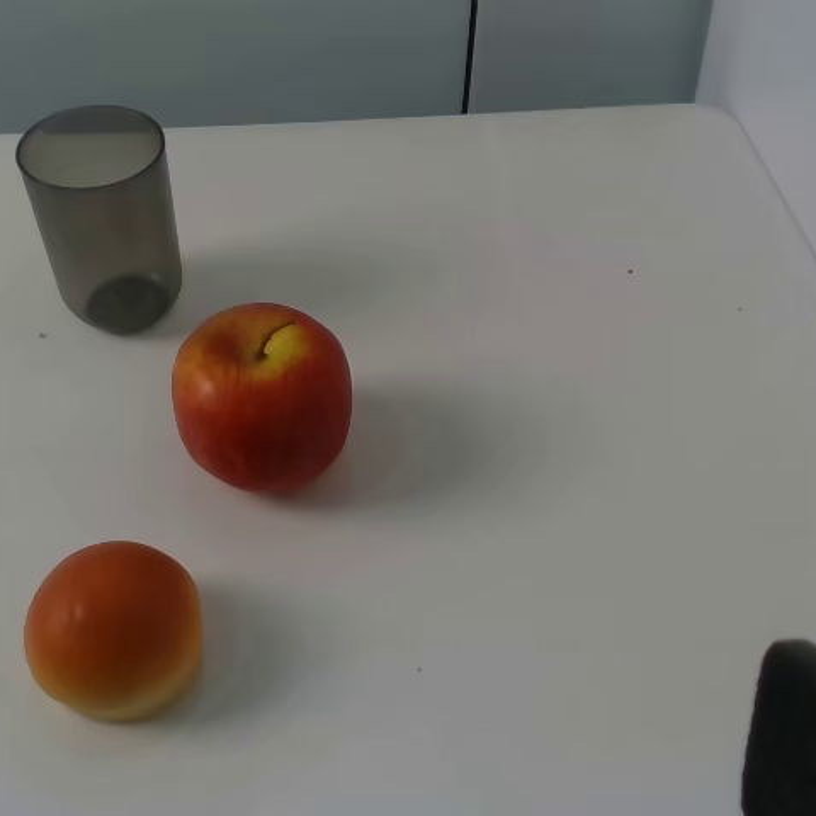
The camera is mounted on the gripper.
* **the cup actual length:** 11.1 cm
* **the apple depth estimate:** 41.0 cm
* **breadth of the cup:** 6.3 cm
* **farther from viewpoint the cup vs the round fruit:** the cup
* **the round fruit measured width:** 6.5 cm
